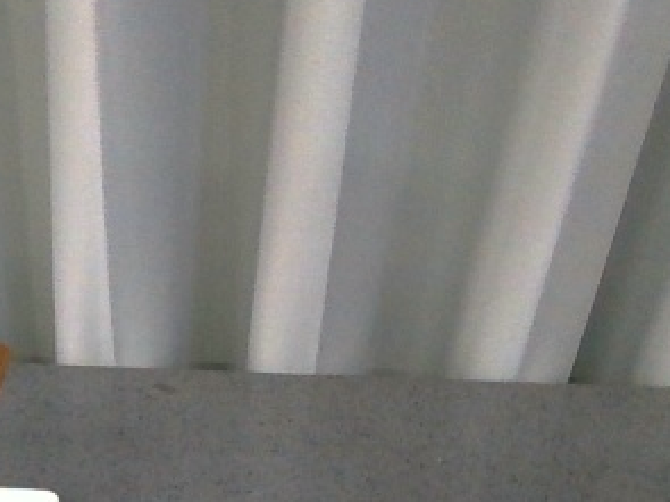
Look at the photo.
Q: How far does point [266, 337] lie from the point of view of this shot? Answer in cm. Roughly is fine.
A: 68 cm
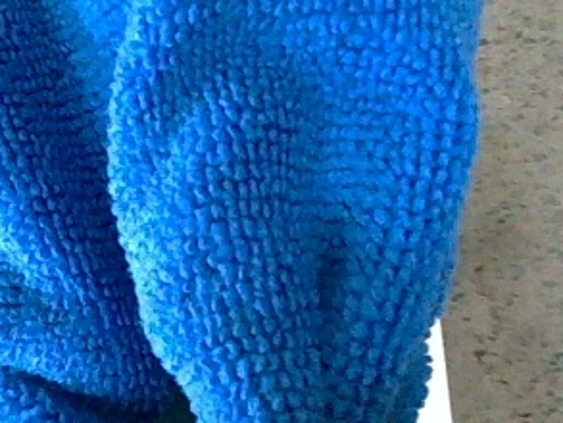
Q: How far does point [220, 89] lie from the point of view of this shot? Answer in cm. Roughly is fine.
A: 8 cm
